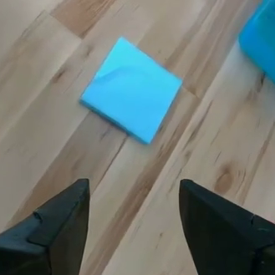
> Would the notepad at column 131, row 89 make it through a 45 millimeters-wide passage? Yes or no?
no
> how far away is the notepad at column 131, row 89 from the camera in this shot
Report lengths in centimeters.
25.8 centimeters
